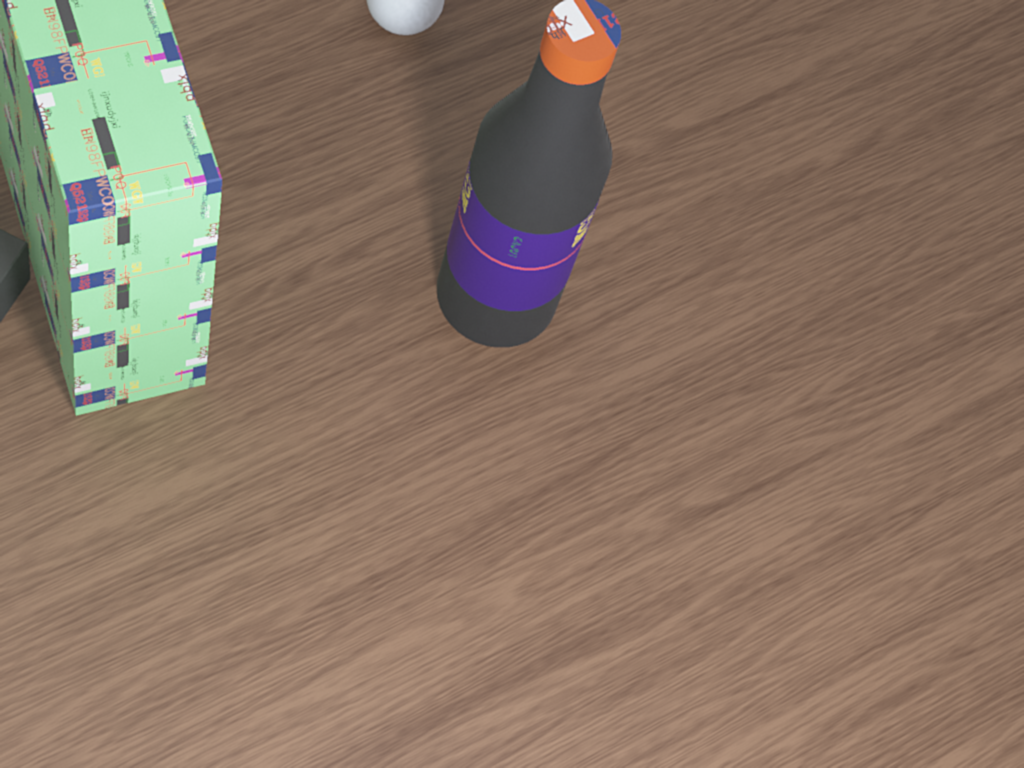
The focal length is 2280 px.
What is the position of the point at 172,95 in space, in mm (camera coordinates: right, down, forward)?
(-135, -115, 909)

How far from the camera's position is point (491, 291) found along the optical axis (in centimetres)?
105.4

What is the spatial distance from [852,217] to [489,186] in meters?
0.26

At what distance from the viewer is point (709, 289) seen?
113.5 cm

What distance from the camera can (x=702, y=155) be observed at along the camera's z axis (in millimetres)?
1168

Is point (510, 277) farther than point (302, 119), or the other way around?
point (302, 119)

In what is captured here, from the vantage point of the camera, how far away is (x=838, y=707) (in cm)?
105.3

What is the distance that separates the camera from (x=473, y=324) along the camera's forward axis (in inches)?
42.83

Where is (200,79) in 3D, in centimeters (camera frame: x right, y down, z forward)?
(-15.6, -15.2, 114.0)

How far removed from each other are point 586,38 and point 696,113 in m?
0.28

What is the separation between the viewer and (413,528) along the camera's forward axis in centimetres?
105.7

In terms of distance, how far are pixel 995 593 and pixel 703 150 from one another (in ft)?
0.88

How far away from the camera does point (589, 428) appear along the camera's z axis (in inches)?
43.02

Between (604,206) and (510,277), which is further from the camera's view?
(604,206)

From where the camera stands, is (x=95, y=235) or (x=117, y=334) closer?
(x=95, y=235)

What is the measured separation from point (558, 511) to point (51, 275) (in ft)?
0.85

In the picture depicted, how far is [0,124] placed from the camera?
1.06 m
